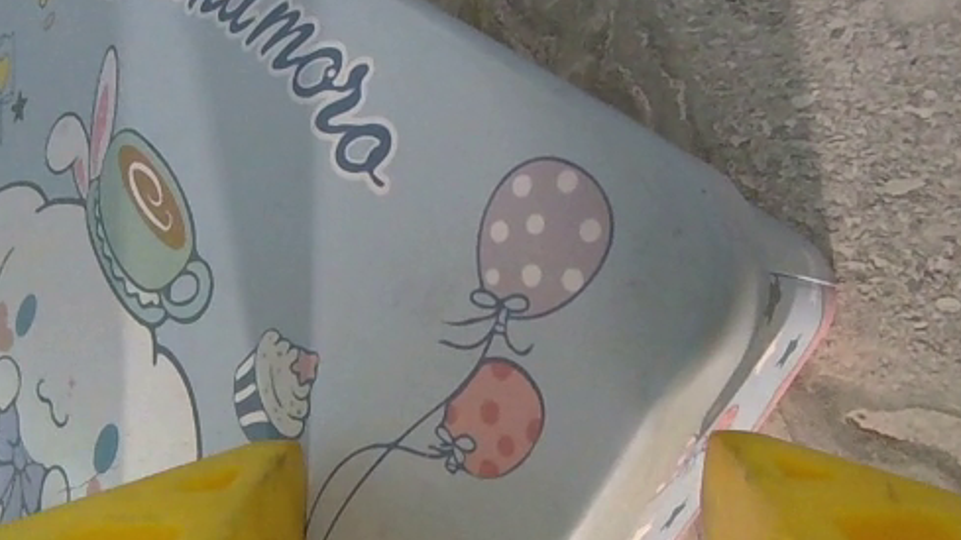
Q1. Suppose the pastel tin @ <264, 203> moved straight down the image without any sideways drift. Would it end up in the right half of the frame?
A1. No.

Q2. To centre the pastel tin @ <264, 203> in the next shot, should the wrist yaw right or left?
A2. Left.

